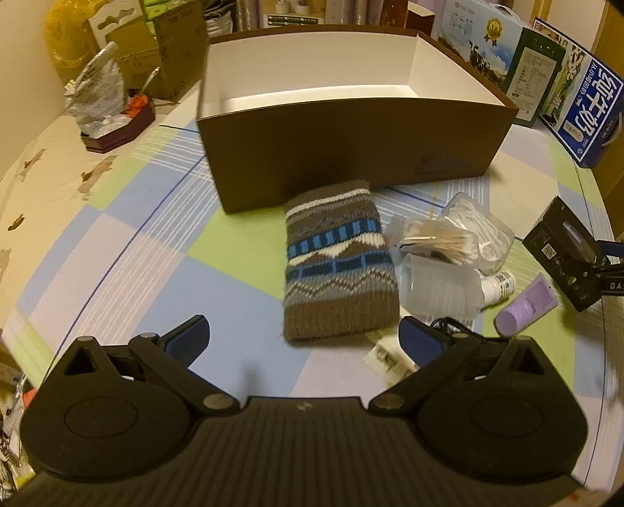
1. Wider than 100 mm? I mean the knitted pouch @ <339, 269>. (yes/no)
no
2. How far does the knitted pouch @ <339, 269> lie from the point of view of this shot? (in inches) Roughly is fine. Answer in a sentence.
The knitted pouch @ <339, 269> lies at roughly 9 in from the camera.
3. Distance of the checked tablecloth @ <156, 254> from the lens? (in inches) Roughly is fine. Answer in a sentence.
The checked tablecloth @ <156, 254> lies at roughly 11 in from the camera.
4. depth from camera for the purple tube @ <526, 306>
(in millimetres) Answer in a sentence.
The z-distance from the camera to the purple tube @ <526, 306> is 214 mm.
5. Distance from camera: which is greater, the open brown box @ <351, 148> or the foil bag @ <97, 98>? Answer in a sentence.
Seen from the camera, of the open brown box @ <351, 148> and the foil bag @ <97, 98> the further one is the foil bag.
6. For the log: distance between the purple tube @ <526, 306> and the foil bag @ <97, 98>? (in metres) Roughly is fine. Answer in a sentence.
Taking depth into account, the purple tube @ <526, 306> and the foil bag @ <97, 98> are 1.29 m apart.
